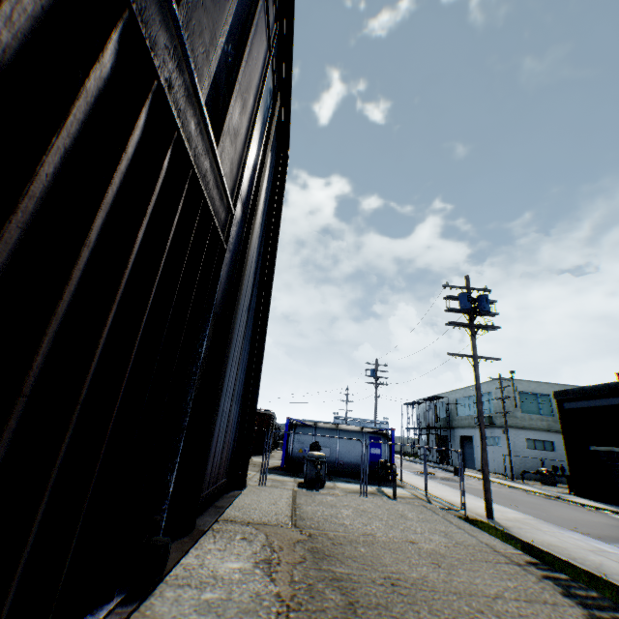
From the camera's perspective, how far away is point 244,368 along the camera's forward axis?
29.5ft

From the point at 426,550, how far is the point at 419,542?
0.48 m

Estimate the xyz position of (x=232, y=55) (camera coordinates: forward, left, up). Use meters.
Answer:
(4.99, 1.24, 4.09)

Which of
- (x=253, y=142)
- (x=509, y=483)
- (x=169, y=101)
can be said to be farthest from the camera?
(x=509, y=483)

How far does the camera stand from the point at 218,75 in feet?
14.6

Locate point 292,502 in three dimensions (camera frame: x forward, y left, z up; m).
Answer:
(8.03, 0.44, -5.01)

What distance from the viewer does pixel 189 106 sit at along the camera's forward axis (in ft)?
10.9

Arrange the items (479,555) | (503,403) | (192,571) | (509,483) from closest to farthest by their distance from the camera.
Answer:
(192,571) → (479,555) → (509,483) → (503,403)

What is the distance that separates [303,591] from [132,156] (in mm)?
4866

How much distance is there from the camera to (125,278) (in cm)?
252

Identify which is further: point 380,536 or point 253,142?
point 253,142

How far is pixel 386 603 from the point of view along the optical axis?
3.54 metres

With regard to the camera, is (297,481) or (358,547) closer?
(358,547)

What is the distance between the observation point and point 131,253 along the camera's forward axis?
2541 mm

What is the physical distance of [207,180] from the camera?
4082mm

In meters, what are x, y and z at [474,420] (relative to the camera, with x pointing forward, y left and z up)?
(37.38, -19.91, -13.37)

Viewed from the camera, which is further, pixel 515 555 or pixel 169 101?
pixel 515 555

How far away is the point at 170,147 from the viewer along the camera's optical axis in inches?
118

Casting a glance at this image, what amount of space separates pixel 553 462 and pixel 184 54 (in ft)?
140

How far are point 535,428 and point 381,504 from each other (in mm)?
32624

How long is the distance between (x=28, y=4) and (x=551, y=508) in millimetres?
23940

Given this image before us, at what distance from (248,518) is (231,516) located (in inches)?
13.1

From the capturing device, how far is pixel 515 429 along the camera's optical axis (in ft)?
107
